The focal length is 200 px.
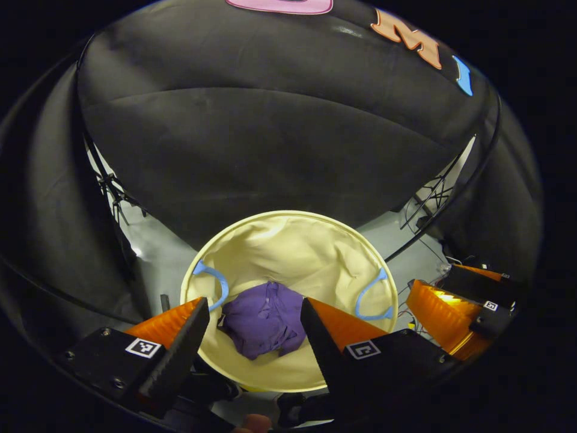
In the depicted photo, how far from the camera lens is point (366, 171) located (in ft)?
1.80

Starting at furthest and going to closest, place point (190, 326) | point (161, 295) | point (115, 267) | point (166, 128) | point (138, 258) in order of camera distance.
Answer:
point (138, 258), point (161, 295), point (115, 267), point (166, 128), point (190, 326)

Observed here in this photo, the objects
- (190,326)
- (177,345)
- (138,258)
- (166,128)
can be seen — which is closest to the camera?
(177,345)

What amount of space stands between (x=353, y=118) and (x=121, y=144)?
55.7 cm

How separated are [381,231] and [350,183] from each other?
0.54 metres

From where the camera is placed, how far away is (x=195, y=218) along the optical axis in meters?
0.51

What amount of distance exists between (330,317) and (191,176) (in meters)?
0.43

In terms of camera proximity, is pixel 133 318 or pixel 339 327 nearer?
pixel 339 327

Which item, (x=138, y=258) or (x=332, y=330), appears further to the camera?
(x=138, y=258)

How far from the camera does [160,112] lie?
266 millimetres

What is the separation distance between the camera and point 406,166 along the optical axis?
558 millimetres

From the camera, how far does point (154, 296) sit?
51.8 centimetres

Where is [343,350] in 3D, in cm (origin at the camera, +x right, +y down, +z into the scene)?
(3.2, 7.6, 7.2)

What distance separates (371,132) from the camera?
1.457 ft

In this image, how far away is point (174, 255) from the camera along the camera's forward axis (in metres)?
0.63

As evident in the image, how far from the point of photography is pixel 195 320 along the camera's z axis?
100 millimetres

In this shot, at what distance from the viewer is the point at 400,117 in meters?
0.42

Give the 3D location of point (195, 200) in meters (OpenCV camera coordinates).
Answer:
(-0.244, -0.049, 0.462)

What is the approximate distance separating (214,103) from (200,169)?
0.579ft

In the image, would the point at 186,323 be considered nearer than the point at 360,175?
Yes

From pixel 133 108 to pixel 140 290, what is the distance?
68.8 cm

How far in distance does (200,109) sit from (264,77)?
0.498 feet

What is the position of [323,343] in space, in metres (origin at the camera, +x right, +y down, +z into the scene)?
(0.025, 0.088, 0.093)
